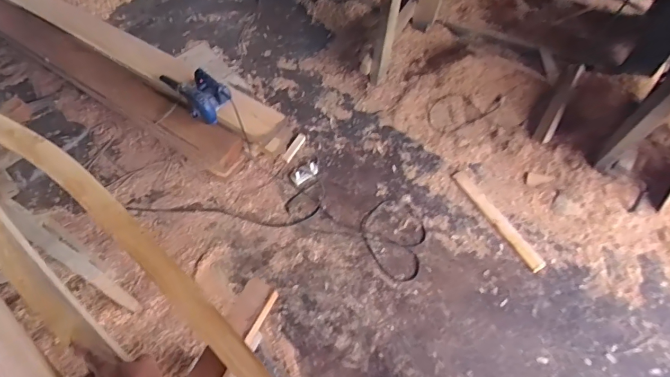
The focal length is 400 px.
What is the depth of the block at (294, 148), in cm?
186.4
